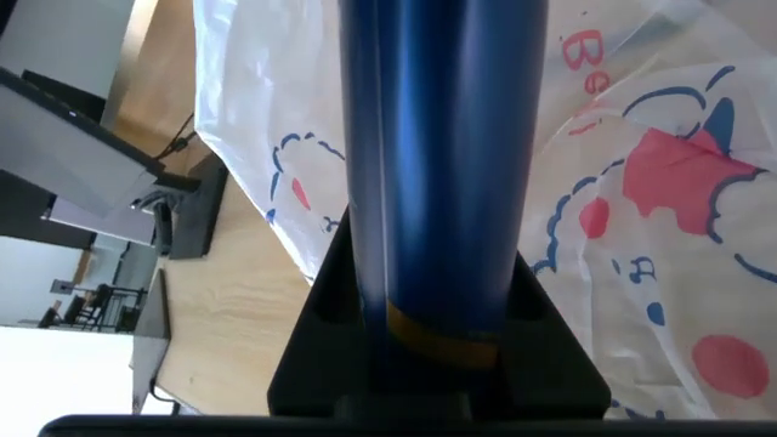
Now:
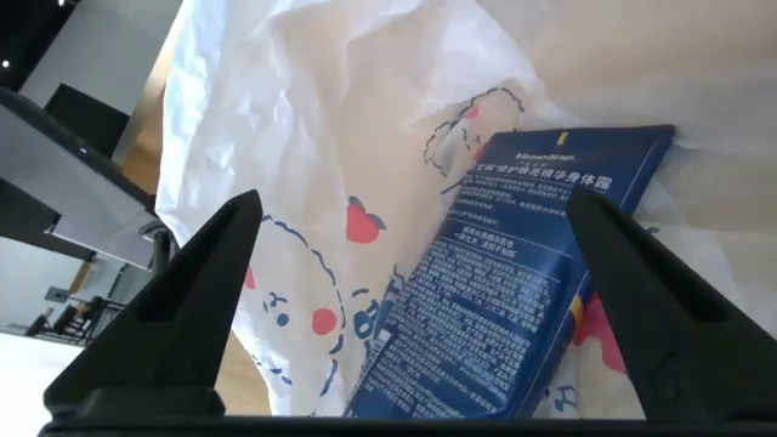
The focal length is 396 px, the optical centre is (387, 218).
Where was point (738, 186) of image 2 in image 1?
[762, 21]
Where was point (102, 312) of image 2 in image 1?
[110, 299]
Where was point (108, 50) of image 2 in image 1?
[69, 29]
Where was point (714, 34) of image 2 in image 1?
out of view
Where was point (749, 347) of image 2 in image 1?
on the gripper
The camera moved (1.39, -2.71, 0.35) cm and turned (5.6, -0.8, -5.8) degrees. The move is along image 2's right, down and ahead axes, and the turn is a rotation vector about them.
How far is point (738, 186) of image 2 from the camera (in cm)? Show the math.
Match in image 1: (762, 21)
Lens distortion: small
With the camera's turn undone = (762, 21) rotated by (-5.6, 0.8, 5.8) degrees = (774, 102)
Shift in y = 102 - 186 = -84 px
Pixels from centre = 102 - 218 = -116 px
Depth = (focal length * move down - pixels from centre * move ahead) / shift = (396 * (-2.71) - (-116) * 0.35) / (-84) = (-1073.16 - (-40.6)) / (-84) = -1032.56 / (-84) = 12.3 cm
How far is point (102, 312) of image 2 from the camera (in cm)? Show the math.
Match in image 1: (110, 299)
Lens distortion: small
With the camera's turn undone = (110, 299) rotated by (-5.6, 0.8, 5.8) degrees = (104, 310)
Shift in x = 104 - 102 = 2 px, too small to triangulate
Depth ~ 451.1 cm
